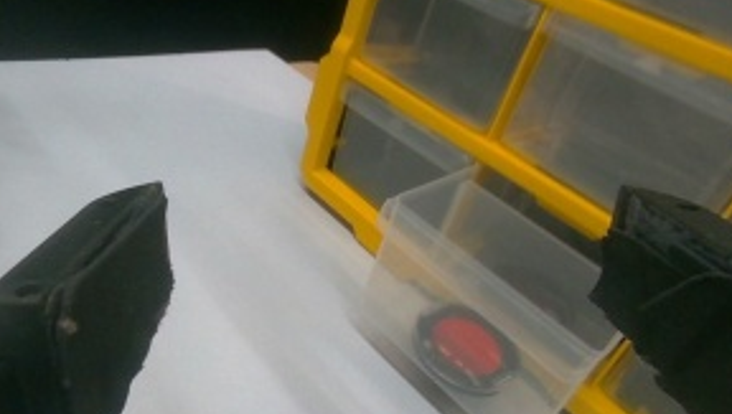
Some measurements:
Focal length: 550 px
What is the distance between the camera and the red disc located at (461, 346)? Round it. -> Approximately 27 cm
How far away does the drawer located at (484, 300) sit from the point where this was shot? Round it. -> Approximately 25 cm
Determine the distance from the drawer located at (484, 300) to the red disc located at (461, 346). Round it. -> Approximately 4 cm
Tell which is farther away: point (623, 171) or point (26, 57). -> Point (26, 57)
